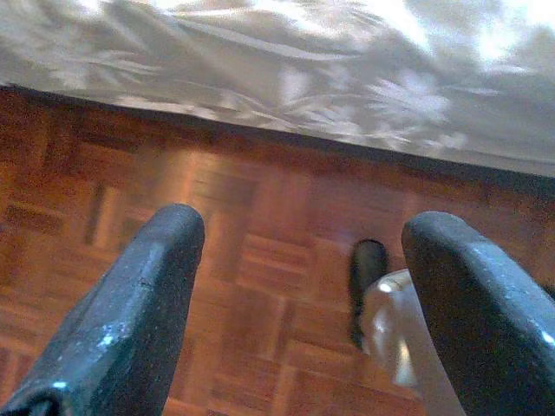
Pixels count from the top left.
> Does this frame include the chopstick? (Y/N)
N
> Locate the parquet floor and estimate the distance from the camera (inches).
(260, 259), 26.5 in
